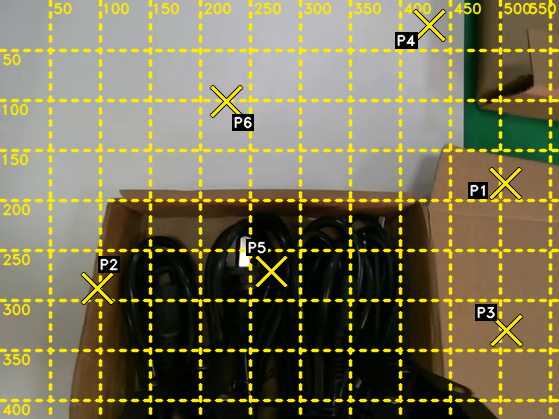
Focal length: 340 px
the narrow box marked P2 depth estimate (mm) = 187
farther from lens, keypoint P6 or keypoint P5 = keypoint P6
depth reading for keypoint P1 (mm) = 255
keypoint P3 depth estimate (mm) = 243
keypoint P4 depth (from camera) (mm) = 294
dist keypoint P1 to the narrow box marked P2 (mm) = 285
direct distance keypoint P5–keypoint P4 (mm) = 254
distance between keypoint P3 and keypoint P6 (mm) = 266
